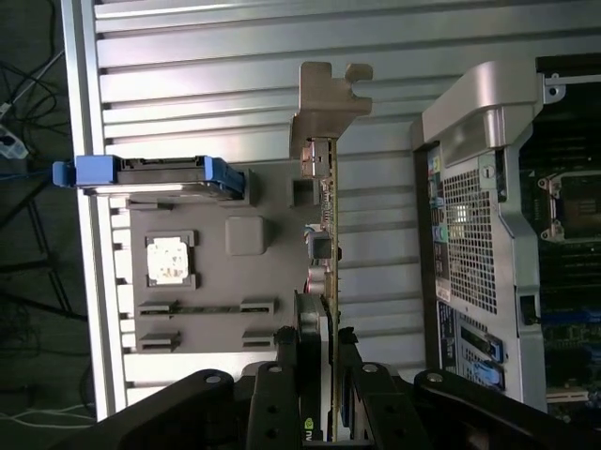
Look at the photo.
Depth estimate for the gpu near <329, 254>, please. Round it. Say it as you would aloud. fifteen centimetres
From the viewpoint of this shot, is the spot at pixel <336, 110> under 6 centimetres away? no
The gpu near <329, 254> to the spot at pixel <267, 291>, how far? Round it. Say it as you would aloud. twenty-seven centimetres
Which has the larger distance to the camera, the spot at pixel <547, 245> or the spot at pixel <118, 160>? the spot at pixel <547, 245>
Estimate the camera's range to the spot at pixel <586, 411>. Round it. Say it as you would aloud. thirty-nine centimetres
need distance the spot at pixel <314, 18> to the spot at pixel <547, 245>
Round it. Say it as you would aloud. thirty-six centimetres
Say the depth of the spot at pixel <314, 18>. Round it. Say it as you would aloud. forty-one centimetres
